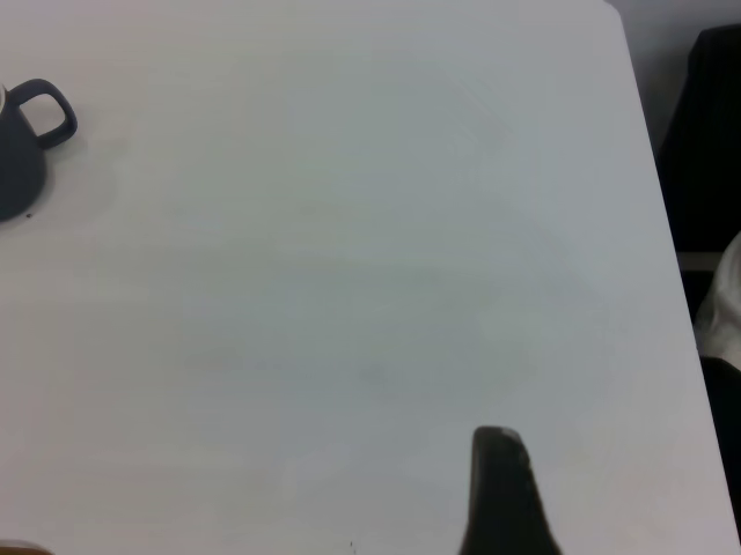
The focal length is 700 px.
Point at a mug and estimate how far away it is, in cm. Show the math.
Pixel: (21, 149)
Edges: (38, 79), (38, 194)
Span in pixels = 194 - 79 = 115 px
True span ~ 8.6 cm
Distance = focal length * true span / span in pixels = 700 * 8.6 / 115 = 52.3 cm
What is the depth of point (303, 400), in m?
0.482
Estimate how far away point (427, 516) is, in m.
0.448
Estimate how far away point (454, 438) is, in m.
0.475
